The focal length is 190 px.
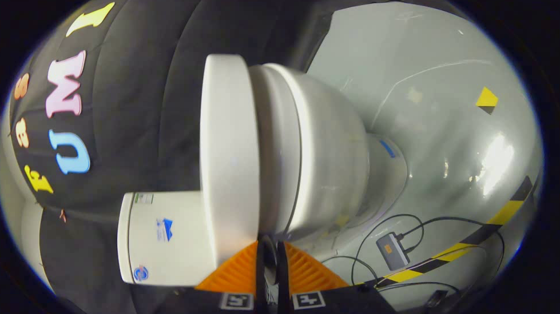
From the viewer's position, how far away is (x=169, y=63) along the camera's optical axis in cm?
54.1

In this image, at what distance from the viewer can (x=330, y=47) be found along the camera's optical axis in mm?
539

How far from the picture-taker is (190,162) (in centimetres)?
93.0

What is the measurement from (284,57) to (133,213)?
0.90 m

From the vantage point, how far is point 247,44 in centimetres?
63.1

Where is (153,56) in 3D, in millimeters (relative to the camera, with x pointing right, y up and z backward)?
(-471, 454, -486)

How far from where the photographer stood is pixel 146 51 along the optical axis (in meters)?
0.46

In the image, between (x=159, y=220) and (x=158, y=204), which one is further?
(x=158, y=204)

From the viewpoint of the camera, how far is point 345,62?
485 mm

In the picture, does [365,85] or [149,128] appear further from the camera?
[149,128]

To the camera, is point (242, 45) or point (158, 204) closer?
point (158, 204)

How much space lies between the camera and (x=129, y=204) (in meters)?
0.41

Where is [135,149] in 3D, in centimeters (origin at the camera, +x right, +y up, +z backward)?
(-70.1, 5.8, -71.5)

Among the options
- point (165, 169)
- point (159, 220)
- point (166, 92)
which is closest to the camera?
point (159, 220)

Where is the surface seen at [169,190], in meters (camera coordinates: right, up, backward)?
(-0.688, -0.233, -1.000)

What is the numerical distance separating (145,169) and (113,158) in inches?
7.98

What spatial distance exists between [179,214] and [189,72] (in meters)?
0.60

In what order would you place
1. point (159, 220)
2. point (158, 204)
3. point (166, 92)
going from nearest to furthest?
point (159, 220)
point (158, 204)
point (166, 92)

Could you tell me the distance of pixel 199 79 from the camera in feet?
2.14

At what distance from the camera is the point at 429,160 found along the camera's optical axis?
10.85 inches

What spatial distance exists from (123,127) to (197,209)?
582mm

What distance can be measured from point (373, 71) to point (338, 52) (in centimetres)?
17.9

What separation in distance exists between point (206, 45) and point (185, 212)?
27.12 inches
